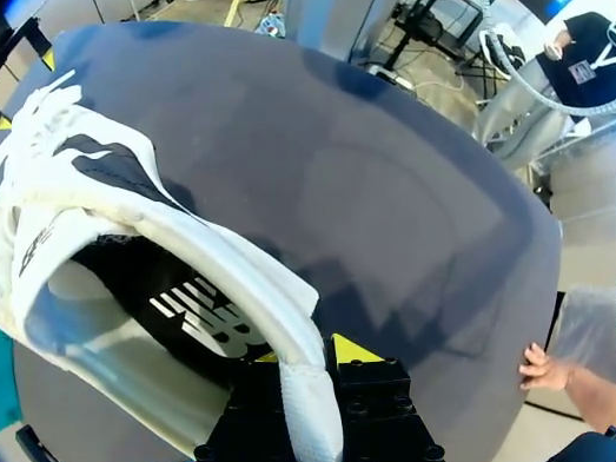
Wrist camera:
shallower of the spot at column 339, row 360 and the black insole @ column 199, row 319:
spot at column 339, row 360
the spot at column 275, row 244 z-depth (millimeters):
270
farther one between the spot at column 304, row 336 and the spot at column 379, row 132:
spot at column 379, row 132
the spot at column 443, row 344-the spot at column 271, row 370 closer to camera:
spot at column 271, row 370
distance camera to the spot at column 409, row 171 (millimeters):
314
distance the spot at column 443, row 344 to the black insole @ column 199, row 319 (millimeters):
308
